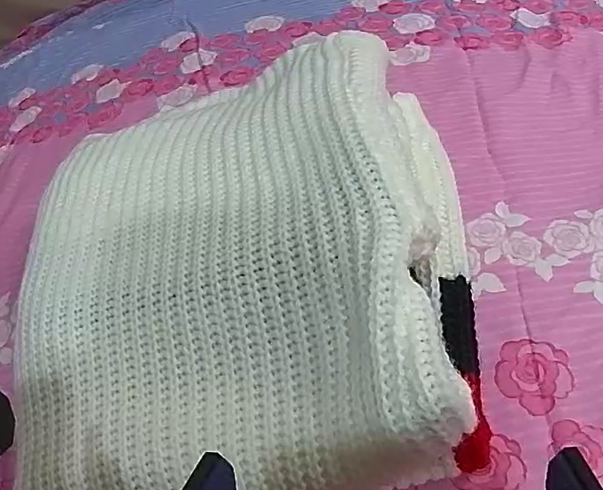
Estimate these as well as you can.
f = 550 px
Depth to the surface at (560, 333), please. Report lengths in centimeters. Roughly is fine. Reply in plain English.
In camera coordinates, the surface at (560, 333) has a depth of 23 cm.
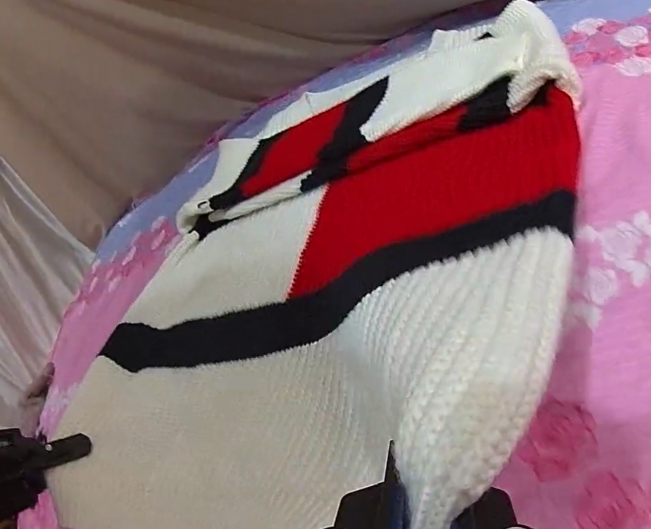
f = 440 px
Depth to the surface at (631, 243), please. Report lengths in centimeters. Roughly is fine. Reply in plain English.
In camera coordinates, the surface at (631, 243) has a depth of 18 cm.
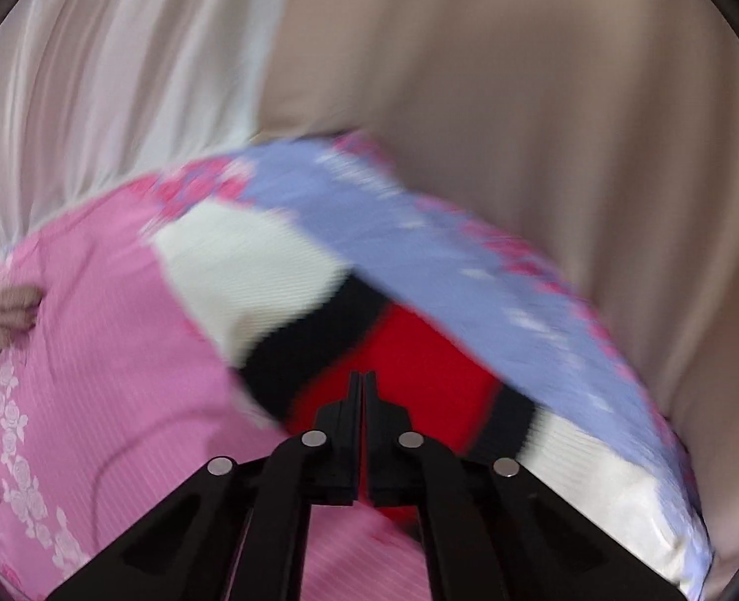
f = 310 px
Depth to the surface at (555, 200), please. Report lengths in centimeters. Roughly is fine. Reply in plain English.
In camera coordinates, the surface at (555, 200) has a depth of 28 cm.
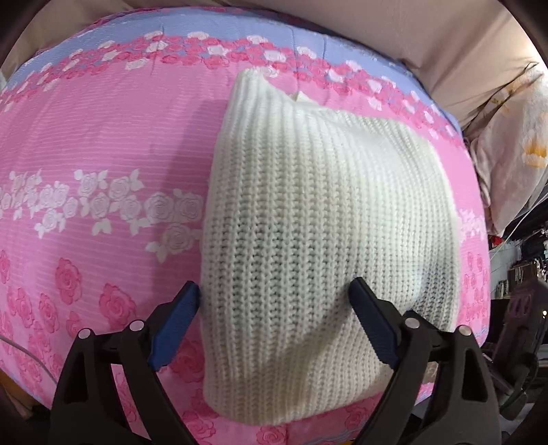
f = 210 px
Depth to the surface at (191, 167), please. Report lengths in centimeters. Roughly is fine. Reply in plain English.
In camera coordinates, the surface at (191, 167) has a depth of 17 cm.
